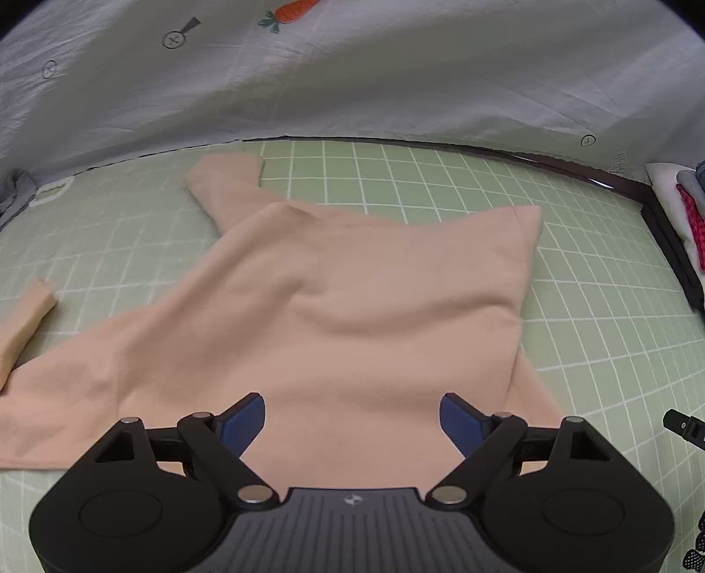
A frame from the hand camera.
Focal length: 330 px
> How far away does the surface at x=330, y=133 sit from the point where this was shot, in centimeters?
37.5 centimeters
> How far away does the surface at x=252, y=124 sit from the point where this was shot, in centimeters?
35.6 centimeters
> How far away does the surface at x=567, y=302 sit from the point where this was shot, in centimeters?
28.1 centimeters
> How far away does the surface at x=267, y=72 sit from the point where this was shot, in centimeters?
29.1 centimeters
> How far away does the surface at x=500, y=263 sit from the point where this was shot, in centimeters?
22.5 centimeters
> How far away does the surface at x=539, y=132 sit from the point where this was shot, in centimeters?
34.2 centimeters
